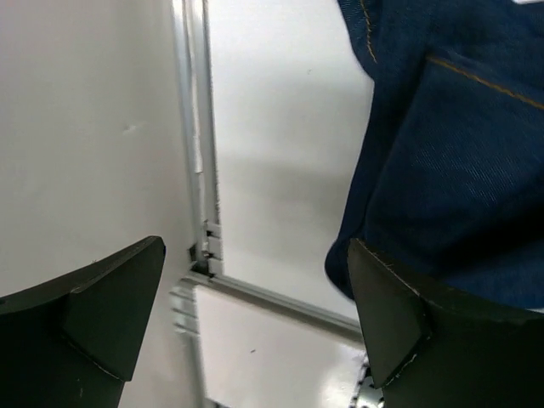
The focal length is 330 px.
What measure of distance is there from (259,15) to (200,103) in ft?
0.294

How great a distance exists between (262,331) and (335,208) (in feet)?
0.571

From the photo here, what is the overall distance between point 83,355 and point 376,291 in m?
0.089

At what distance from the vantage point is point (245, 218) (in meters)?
0.298

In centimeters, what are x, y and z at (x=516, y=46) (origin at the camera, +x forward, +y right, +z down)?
(15.9, 12.1, -7.8)

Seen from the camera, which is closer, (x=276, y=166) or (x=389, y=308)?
(x=389, y=308)

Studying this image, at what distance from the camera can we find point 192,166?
1.088 feet

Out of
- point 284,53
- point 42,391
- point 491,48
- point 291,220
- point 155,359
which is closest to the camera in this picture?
point 42,391

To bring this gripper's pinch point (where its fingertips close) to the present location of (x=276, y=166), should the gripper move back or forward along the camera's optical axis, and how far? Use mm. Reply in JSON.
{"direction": "forward", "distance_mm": 109}

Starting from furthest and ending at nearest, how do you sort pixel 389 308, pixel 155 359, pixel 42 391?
pixel 155 359 > pixel 389 308 > pixel 42 391

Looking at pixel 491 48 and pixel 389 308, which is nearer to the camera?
pixel 389 308

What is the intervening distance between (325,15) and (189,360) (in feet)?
1.456

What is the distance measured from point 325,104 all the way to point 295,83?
0.97 inches

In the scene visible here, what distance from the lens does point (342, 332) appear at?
1.028ft

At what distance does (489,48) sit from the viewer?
0.163 m

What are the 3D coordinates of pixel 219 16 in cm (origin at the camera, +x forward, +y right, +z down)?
(22.1, -3.1, -12.7)

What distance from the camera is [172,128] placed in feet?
1.028

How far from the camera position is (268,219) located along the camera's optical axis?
287 millimetres

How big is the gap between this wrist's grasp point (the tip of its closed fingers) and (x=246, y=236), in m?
0.160

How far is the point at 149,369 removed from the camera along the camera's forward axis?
387 mm

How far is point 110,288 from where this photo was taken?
103mm

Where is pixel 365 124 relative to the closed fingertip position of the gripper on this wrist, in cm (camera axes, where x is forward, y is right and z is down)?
(6.5, 7.0, -7.0)

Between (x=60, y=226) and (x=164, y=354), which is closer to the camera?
(x=60, y=226)

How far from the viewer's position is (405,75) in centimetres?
18.3

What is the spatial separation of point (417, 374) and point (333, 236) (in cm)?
18.9

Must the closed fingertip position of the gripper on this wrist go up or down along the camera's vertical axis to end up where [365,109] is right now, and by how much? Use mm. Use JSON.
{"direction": "up", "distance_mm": 79}

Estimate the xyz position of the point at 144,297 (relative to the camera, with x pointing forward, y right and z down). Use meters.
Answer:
(0.129, -0.047, 0.035)
